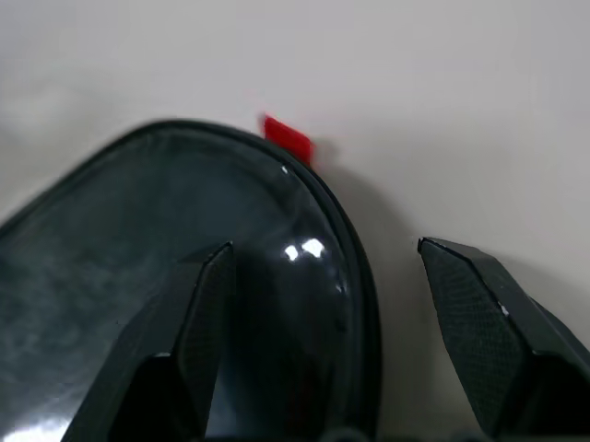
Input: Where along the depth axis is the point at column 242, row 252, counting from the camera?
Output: Around 109 millimeters.
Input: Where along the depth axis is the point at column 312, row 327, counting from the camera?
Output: Around 90 millimeters.
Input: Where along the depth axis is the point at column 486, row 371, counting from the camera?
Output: Around 69 millimeters.
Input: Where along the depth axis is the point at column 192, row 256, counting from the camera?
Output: Around 88 millimeters.
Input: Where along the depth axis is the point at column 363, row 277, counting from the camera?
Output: Around 90 millimeters.
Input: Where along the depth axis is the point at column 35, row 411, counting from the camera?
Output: Around 111 millimeters.
